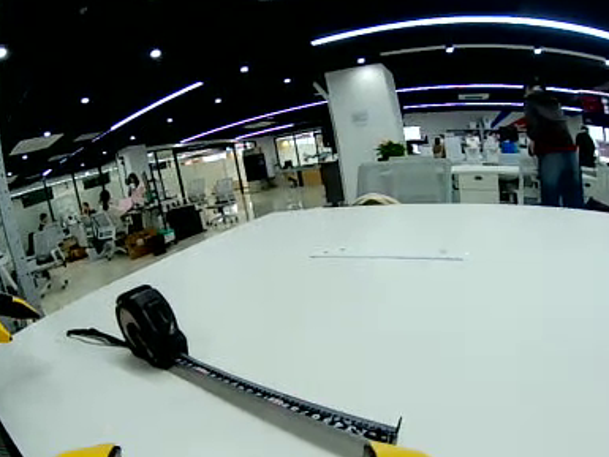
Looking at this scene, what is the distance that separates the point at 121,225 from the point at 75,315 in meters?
5.00

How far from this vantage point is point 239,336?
1.237ft

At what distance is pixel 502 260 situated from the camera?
1.658 feet

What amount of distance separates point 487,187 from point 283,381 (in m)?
3.23

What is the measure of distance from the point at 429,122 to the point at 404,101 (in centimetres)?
67.0

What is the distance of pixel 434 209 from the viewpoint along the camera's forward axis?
1012 millimetres

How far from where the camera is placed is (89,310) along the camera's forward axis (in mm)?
539

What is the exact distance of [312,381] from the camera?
10.80 inches

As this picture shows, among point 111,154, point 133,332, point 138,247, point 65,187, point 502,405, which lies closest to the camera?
point 502,405

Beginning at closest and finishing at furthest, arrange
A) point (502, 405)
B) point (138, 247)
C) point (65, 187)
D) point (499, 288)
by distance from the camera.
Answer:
point (502, 405)
point (499, 288)
point (138, 247)
point (65, 187)

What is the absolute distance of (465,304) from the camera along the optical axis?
0.38 metres

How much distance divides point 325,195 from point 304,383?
18.246ft

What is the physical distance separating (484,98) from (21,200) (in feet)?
29.43

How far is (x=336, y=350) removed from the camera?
321 mm

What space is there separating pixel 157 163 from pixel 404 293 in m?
5.78

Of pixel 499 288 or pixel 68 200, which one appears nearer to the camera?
pixel 499 288

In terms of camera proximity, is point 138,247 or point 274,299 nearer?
point 274,299

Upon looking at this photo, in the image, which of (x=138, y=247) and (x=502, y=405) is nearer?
(x=502, y=405)

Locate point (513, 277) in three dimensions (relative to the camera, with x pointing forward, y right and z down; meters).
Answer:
(0.432, 0.318, 0.055)

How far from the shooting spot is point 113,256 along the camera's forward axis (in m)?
4.61

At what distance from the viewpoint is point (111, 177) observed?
5204 mm

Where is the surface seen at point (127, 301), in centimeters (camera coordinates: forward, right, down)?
(32.0, -19.1, 7.5)

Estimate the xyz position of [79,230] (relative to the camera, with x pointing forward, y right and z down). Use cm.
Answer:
(467.8, -367.5, -11.8)
